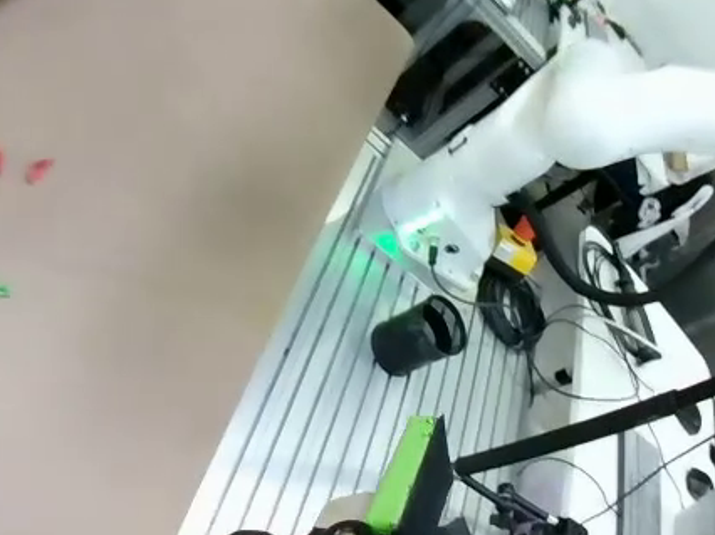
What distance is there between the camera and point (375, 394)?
69.2cm

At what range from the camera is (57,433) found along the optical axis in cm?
37.7

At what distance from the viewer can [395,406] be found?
0.709m

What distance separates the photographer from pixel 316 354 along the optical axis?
2.145 ft

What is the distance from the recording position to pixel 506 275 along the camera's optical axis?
0.981m

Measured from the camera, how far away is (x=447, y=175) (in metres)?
0.766

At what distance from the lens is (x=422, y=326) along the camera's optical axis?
68.3 centimetres

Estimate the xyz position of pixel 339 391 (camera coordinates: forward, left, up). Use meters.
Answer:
(0.658, 0.020, -0.137)

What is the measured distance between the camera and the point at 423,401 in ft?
2.458

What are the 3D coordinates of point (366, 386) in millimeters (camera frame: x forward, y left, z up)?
(687, -10, -137)

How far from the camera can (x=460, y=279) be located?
851 mm
